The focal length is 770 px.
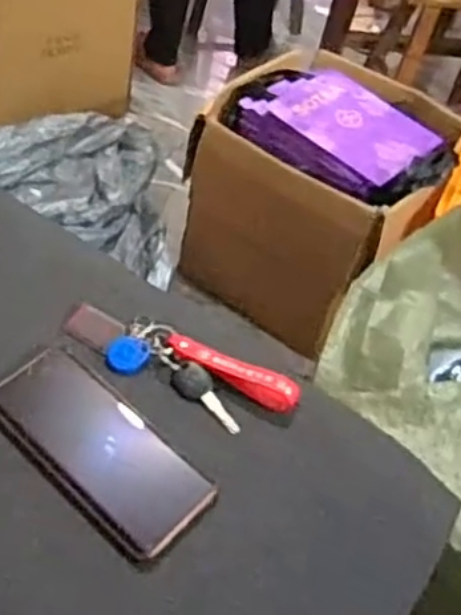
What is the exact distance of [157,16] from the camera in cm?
222.0

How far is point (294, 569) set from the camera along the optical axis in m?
0.51

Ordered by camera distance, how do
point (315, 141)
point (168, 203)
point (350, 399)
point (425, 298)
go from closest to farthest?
point (350, 399), point (425, 298), point (315, 141), point (168, 203)

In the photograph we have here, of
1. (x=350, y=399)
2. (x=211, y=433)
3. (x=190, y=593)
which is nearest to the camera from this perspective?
(x=190, y=593)

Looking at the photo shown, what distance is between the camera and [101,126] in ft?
6.35

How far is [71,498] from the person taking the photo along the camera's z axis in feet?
1.66

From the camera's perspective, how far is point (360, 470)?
0.56 meters

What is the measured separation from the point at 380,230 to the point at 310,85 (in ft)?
1.17

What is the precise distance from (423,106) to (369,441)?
45.47 inches

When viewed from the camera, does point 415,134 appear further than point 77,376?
Yes

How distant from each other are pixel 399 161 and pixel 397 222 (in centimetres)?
11.1

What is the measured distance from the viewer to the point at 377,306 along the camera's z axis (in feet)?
3.18

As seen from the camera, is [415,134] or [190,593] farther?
[415,134]

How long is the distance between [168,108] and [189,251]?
0.77 meters

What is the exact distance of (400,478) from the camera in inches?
21.95

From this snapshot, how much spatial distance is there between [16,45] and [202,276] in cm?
70.4

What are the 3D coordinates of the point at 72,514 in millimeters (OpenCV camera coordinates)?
(-103, 132, 500)

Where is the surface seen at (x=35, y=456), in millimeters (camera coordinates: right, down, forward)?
(-132, 100, 518)

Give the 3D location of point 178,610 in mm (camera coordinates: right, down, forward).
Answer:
(-33, 179, 481)

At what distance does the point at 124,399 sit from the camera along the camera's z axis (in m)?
0.56

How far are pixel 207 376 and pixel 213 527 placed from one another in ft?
0.37

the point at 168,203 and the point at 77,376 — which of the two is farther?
the point at 168,203

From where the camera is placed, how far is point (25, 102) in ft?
6.05
